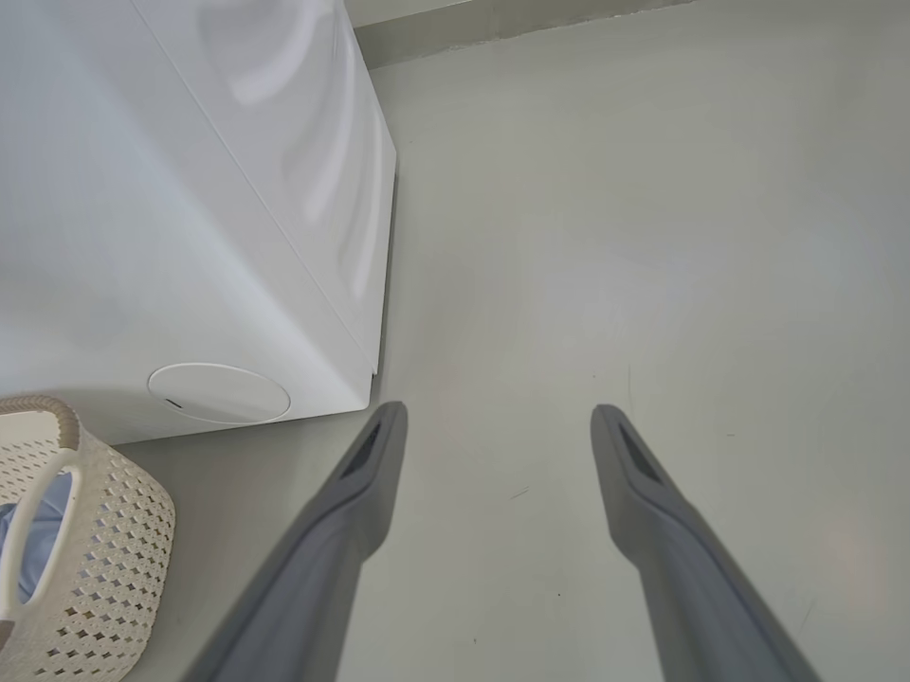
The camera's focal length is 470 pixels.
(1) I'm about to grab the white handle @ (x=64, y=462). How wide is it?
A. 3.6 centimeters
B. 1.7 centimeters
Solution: A
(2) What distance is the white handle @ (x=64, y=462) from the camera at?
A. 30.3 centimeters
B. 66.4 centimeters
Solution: A
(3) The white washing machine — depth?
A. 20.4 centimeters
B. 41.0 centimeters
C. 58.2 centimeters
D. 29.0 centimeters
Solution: A
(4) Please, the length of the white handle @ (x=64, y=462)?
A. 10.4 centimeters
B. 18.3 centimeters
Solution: A
